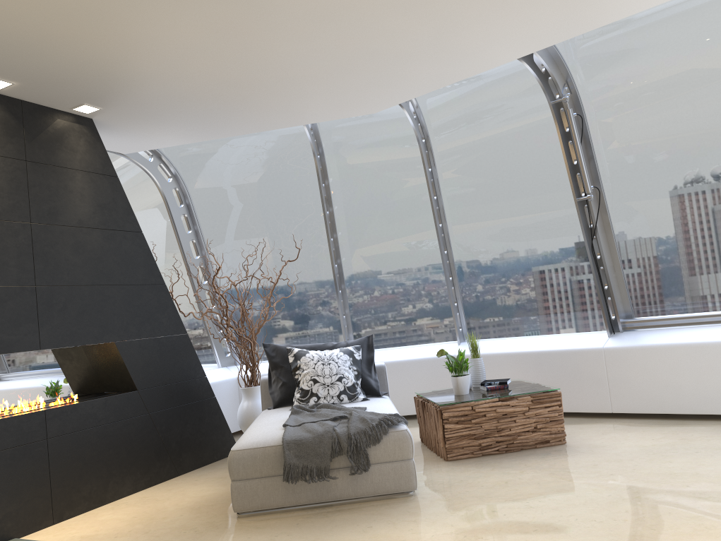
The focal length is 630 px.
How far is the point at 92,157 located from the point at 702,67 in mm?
4794

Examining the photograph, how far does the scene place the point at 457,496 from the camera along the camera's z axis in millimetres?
3778

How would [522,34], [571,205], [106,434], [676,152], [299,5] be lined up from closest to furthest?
1. [299,5]
2. [522,34]
3. [106,434]
4. [676,152]
5. [571,205]

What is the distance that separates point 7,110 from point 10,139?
0.20 meters

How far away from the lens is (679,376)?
5.13 metres

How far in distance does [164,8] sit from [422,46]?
1.71 metres

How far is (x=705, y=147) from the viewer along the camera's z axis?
507cm

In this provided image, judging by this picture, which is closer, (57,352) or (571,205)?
(57,352)

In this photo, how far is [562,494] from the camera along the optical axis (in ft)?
11.9

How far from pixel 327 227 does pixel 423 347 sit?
1686 mm

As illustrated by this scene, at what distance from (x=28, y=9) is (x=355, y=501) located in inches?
130

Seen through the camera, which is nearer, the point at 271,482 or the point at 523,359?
the point at 271,482

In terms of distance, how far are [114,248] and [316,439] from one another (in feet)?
7.56

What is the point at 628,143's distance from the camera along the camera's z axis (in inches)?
213

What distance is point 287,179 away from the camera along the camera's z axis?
6831 mm

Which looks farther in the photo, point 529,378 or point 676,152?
point 529,378

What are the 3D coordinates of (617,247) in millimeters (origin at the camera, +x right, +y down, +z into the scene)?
(2351, -210, 5728)

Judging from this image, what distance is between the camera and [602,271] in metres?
5.79

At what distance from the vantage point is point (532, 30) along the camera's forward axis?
4.17m

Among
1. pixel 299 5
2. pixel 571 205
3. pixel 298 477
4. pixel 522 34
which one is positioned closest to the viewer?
pixel 299 5

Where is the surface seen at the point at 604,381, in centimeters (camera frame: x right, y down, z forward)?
(216, 98, 553)

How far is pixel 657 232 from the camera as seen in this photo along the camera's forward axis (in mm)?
5483

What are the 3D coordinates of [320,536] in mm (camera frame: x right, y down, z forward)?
(-216, 1425, 3358)
